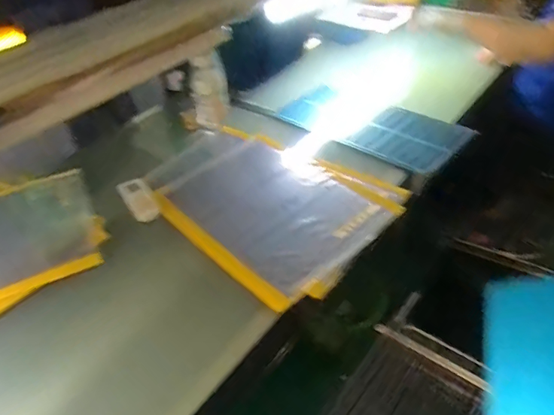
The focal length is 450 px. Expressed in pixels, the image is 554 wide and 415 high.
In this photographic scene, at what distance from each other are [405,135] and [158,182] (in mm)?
646

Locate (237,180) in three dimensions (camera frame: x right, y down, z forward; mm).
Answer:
(-93, -65, 1075)

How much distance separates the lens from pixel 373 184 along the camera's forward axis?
1.053 m

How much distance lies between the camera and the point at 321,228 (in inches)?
37.06

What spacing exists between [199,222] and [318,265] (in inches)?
11.18

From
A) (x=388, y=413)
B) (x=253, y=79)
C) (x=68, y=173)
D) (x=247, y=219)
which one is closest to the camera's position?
(x=388, y=413)

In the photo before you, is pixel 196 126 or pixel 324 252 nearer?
pixel 324 252

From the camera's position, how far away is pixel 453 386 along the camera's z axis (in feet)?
2.368

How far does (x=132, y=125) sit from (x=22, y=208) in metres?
0.519

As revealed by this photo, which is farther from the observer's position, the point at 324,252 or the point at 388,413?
the point at 324,252

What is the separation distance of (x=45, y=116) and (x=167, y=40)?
346mm

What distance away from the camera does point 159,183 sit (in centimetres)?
107.8

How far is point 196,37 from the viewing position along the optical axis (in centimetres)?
112.2

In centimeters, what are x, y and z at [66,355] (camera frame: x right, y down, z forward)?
(-37.9, 26.8, 81.8)

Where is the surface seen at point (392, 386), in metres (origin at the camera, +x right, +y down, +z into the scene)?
(0.186, 0.288, 0.731)

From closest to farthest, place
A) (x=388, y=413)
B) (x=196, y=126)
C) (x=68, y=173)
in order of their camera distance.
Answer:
(x=388, y=413), (x=68, y=173), (x=196, y=126)

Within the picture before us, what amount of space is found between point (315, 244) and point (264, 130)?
2.551ft

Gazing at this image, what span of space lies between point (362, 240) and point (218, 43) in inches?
24.92

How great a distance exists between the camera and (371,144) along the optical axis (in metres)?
1.174

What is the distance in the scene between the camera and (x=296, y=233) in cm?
93.9

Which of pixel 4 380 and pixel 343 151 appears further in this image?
pixel 343 151

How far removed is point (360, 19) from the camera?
1.913m

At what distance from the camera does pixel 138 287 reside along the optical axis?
89.9 cm
